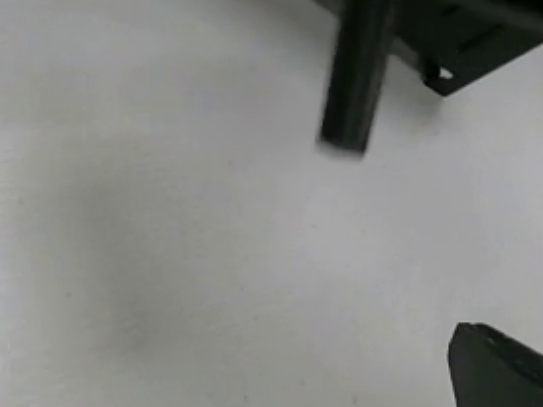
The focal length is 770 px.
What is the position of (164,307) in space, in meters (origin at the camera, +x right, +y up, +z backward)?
(-0.046, -0.044, -0.324)

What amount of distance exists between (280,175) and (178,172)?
0.07 metres

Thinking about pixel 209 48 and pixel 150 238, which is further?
pixel 209 48

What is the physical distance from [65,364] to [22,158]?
84mm

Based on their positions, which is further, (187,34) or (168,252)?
(187,34)

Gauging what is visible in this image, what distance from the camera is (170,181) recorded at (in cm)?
35.0

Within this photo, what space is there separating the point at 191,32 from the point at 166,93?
44mm

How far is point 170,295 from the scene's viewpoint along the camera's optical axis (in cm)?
32.8

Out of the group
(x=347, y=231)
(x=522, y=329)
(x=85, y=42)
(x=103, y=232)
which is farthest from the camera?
(x=522, y=329)

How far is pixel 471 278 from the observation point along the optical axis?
1.568ft

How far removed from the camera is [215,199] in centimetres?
36.5

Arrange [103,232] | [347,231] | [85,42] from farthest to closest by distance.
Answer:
[347,231] > [85,42] > [103,232]

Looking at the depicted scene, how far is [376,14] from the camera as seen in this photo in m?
0.23

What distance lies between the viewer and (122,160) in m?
0.34

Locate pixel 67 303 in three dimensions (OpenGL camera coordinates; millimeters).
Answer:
(-79, -39, -295)

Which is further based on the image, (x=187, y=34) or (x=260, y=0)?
(x=260, y=0)

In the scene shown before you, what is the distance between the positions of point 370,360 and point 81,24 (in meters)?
0.22

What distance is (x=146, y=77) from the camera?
0.36m

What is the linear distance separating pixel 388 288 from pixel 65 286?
0.19 m

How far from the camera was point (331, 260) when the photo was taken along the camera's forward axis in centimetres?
40.1

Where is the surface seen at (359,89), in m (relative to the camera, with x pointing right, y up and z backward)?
(0.025, 0.033, -0.229)

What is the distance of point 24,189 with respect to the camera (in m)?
0.30

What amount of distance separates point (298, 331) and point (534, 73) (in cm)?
37.1
